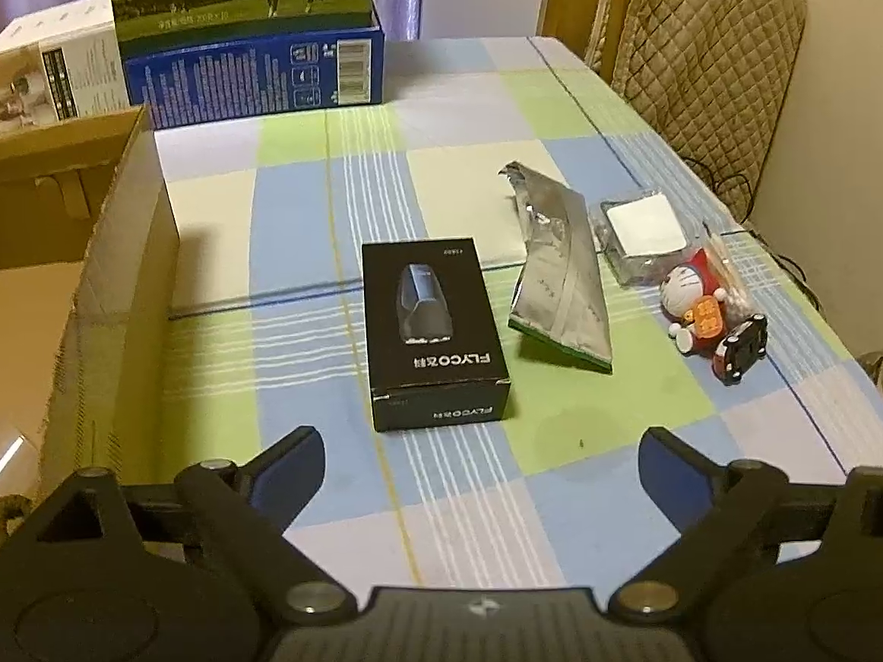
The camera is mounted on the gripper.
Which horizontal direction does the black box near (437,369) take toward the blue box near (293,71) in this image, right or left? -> left
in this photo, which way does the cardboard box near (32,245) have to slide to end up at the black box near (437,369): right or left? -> right
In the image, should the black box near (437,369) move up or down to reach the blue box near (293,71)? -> up
